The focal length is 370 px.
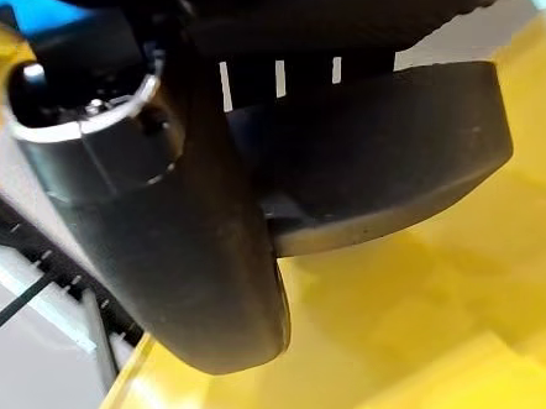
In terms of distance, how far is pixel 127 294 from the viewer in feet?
0.22

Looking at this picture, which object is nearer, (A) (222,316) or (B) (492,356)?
(A) (222,316)

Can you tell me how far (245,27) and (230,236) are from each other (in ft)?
0.10

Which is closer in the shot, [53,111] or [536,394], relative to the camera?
[53,111]

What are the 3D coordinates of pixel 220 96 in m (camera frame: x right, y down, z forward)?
(-0.009, -0.018, 0.062)

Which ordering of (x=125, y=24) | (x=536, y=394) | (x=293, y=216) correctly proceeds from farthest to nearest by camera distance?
1. (x=536, y=394)
2. (x=293, y=216)
3. (x=125, y=24)

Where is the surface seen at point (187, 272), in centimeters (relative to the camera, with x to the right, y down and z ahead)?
(-1.4, 1.1, 6.2)

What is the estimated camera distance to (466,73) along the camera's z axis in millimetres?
76

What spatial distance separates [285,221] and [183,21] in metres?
0.04

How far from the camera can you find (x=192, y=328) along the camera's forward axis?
74 mm

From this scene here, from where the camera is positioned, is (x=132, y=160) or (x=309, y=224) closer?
(x=132, y=160)

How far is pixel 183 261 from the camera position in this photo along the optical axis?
0.06m

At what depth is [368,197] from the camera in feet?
0.24

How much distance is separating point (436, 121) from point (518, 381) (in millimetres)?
108

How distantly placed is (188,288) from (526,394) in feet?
0.41

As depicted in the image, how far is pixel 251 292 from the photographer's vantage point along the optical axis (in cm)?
7.2

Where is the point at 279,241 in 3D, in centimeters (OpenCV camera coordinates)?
(0.1, 0.7, 7.5)

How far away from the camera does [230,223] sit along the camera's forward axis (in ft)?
0.20

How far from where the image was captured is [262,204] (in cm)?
7.1

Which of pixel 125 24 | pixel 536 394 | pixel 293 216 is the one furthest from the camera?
pixel 536 394

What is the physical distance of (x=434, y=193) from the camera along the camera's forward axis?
0.248ft

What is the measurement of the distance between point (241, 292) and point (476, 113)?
0.196 ft

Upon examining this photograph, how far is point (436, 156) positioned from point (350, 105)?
0.02m
